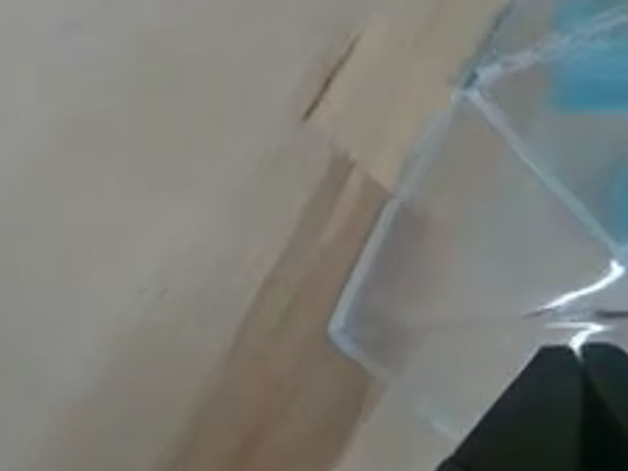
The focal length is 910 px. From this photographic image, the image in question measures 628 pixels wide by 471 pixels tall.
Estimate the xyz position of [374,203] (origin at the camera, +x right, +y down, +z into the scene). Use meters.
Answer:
(0.012, -0.006, 0.172)

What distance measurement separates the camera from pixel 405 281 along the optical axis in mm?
173

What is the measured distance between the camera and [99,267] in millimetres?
150

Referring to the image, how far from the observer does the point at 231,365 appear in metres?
0.16

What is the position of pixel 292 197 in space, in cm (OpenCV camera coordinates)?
(-0.3, -0.7, 16.5)

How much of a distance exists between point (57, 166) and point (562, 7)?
113mm

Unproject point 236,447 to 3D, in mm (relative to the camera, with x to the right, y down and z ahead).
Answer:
(-12, 35, 155)

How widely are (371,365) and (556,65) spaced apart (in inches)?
3.02

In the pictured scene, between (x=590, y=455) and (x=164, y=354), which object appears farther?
(x=164, y=354)

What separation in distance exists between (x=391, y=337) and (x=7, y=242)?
66 millimetres

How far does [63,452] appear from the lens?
0.14 meters

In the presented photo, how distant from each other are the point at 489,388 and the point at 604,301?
36 millimetres

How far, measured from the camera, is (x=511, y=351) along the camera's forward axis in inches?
7.10

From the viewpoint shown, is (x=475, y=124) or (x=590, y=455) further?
(x=475, y=124)

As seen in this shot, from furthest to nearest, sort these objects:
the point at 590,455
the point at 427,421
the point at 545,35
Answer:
the point at 545,35 > the point at 427,421 > the point at 590,455

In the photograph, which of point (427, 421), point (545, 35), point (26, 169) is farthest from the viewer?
point (545, 35)

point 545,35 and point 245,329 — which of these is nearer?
point 245,329

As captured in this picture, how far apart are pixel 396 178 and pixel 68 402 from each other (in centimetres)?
6.9

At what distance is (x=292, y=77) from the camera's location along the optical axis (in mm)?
168

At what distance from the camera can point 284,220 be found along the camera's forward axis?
0.16m

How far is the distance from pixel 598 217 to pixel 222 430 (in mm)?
91

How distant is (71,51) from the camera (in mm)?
153

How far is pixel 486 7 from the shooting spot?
0.624ft
